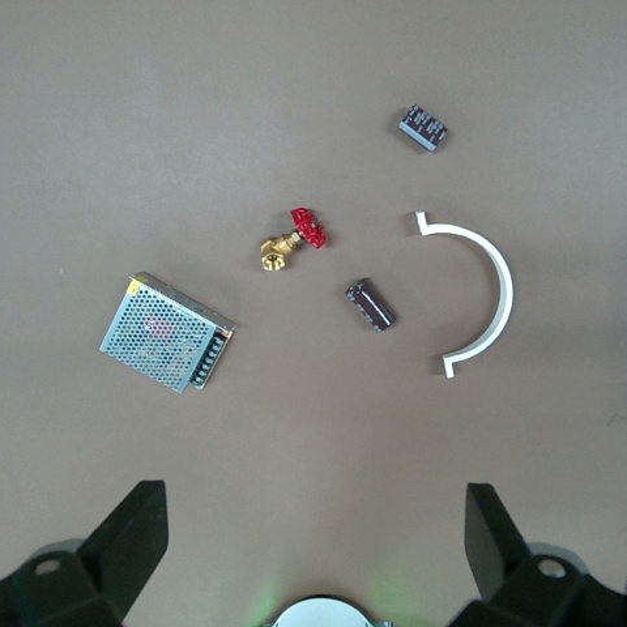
To grasp the white curved bracket, the jaws have to slide right.
Projected onto the approach axis, the distance from the fingertips to the red valve comes to 39 cm.
From the lens, the white curved bracket is about 57 cm away.
For pointing at the white curved bracket, the required shift in the wrist image is up.
